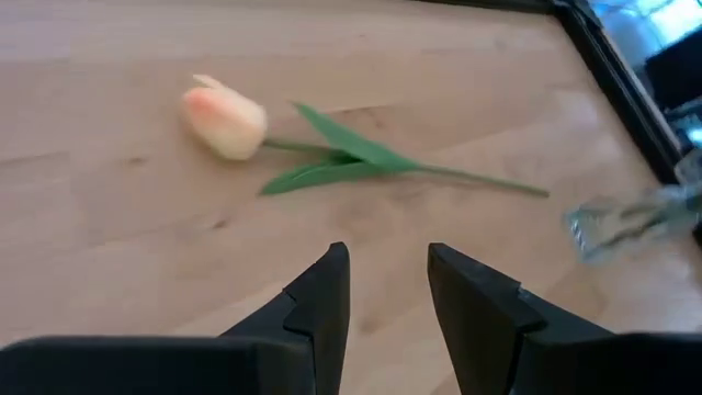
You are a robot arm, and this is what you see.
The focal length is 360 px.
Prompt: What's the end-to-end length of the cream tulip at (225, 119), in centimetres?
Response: close to 4.8 centimetres

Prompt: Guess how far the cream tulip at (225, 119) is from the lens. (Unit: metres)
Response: The camera is 0.188 metres from the cream tulip at (225, 119).

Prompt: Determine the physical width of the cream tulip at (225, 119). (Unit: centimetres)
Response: Probably around 3.3 centimetres.

